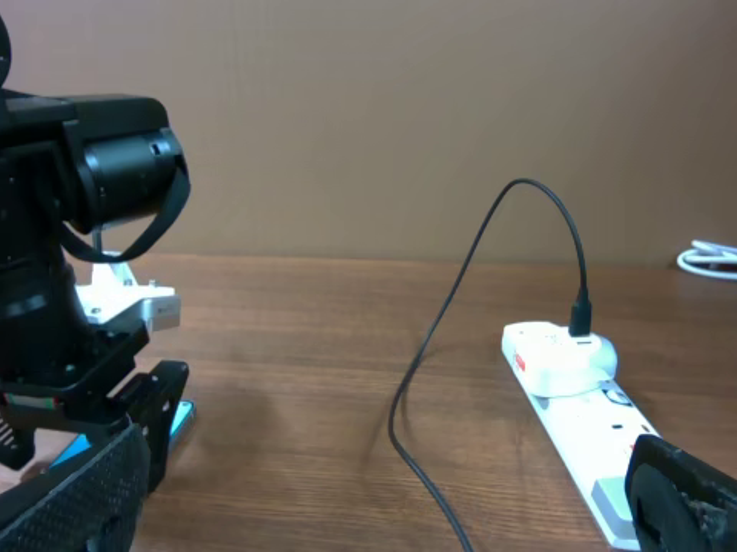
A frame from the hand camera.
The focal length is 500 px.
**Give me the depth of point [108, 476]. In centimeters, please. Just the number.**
8.3

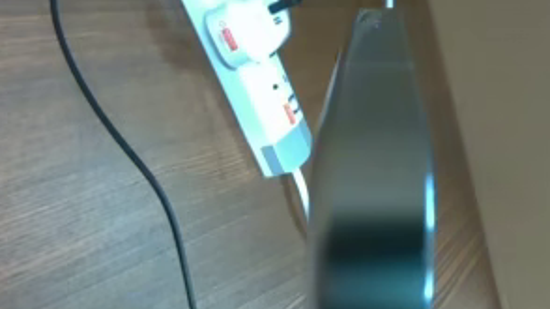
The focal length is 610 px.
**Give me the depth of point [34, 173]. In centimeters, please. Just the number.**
39.4

